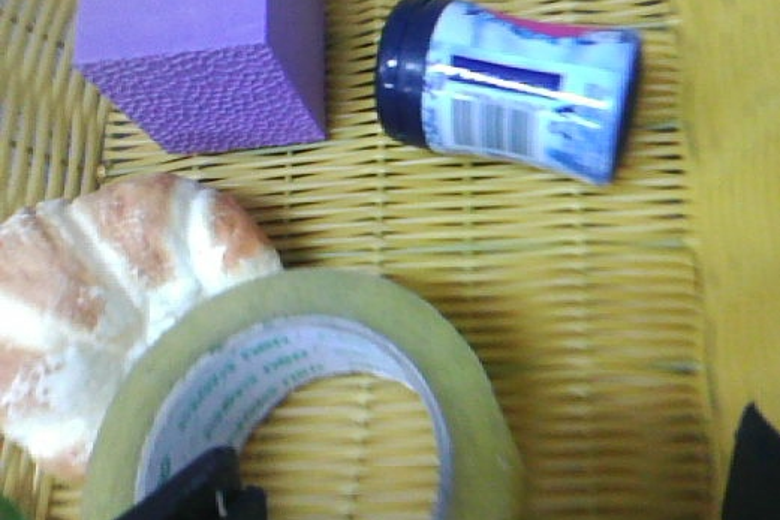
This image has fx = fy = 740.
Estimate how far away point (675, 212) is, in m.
0.25
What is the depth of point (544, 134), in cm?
22.8
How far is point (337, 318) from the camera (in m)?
0.21
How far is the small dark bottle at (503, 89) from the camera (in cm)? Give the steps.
Real size ≈ 4.2 cm
Edge pixels: (492, 157), (516, 20)
Size in the image = √((516 - 492)² + (157 - 20)²) = 139 px
Distance from the camera = focal length × real size / size in the image = 740 × 4.2 / 139 = 22.4 cm
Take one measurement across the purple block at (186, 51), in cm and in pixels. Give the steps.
Real size ≈ 8.3 cm
Edge pixels: (75, 51), (324, 51)
Size in the image = 324 - 75 = 249 px
